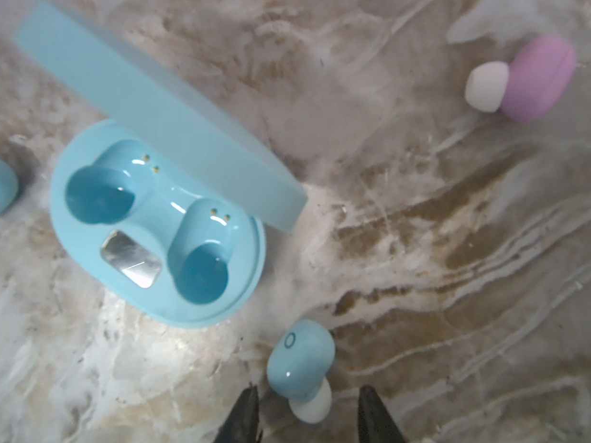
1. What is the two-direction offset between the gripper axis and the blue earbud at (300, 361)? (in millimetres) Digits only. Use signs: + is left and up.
+1, +16
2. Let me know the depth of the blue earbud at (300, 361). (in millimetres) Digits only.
88
